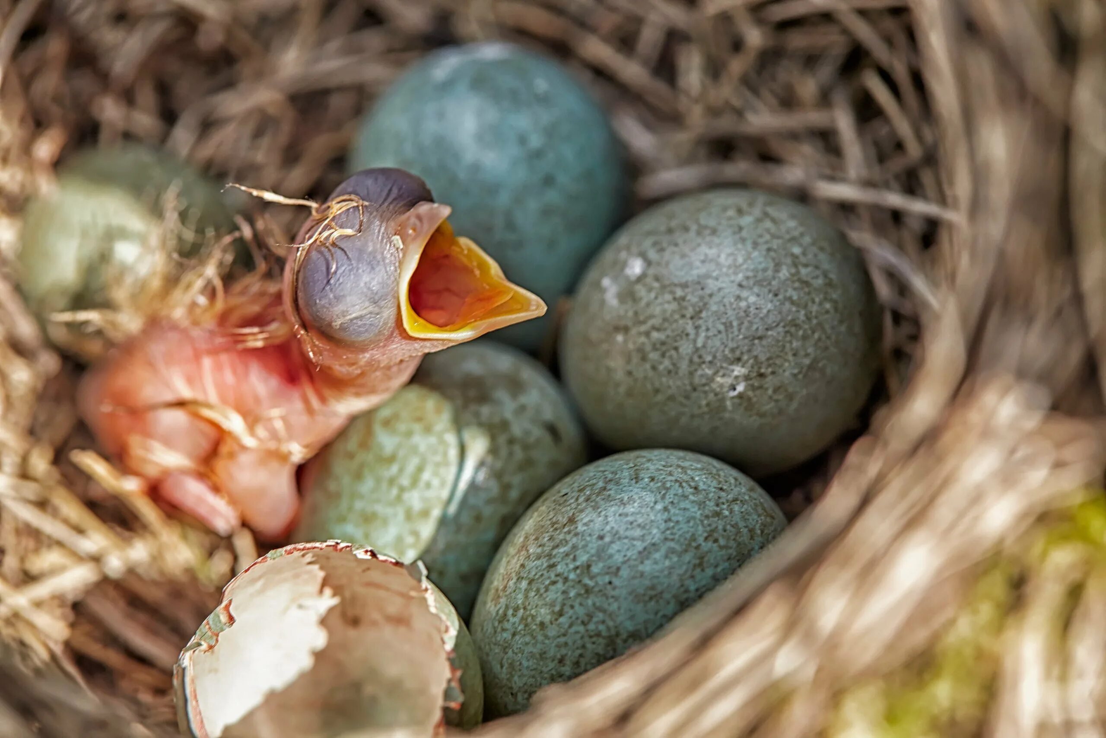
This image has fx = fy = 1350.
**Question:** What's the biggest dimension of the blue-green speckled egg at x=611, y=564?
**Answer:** Roughly 2.4 cm at its longest.

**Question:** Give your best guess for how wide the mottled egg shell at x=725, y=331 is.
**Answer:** Best guess: 2.3 cm.

